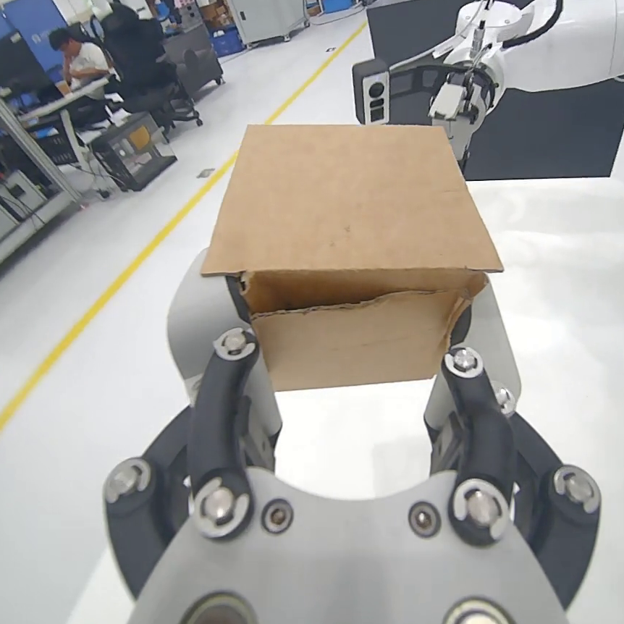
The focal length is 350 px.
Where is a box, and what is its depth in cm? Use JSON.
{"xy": [357, 243], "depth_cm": 9.9}
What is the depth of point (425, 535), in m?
0.06
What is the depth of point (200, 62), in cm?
407.3
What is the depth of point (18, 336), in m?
1.77
